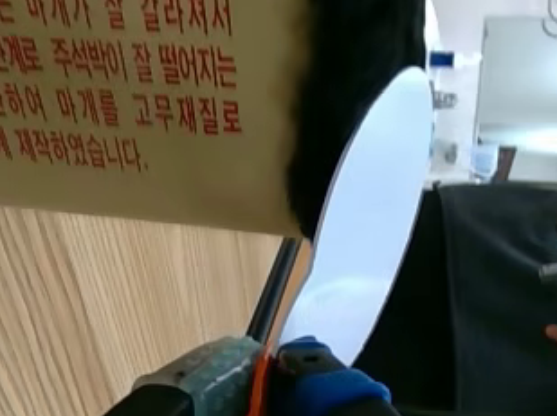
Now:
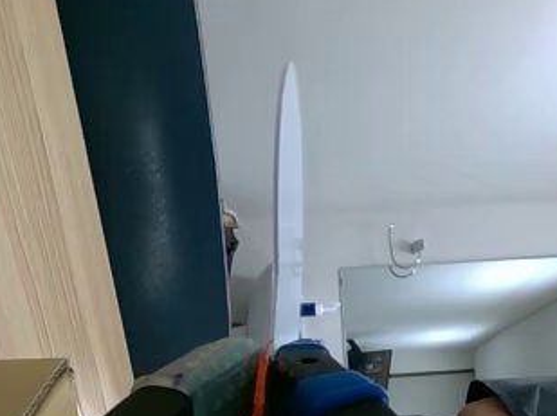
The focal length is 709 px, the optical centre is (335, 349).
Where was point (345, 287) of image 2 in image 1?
[489, 42]
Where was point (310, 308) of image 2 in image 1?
[448, 56]
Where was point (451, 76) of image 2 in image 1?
out of view
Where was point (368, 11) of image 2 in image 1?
out of view
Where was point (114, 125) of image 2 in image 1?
out of view
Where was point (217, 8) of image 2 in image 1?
out of view
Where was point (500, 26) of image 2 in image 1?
out of view
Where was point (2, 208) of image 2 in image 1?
out of view
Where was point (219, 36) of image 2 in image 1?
out of view
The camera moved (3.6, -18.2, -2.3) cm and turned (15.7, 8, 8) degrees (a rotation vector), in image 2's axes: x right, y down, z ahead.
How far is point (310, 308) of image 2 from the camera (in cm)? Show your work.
Match in image 1: (448, 56)
Lens distortion: small
With the camera's turn undone = (448, 56) rotated by (-15.7, -8, -8) degrees = (318, 261)
Parallax in y = 261 - 308 = -47 px
Pixels from centre = 261 - 349 = -88 px
Depth = (focal length * move down - pixels from centre * move ahead) / parallax = (709 * (-18.2) - (-88) * (-2.3)) / (-47) = (-12903.8 - 202.4) / (-47) = -13106.2 / (-47) = 278.9 cm
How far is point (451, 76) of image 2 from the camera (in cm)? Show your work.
Match in image 1: out of view, so can't triangulate
Depth ~ 187.4 cm
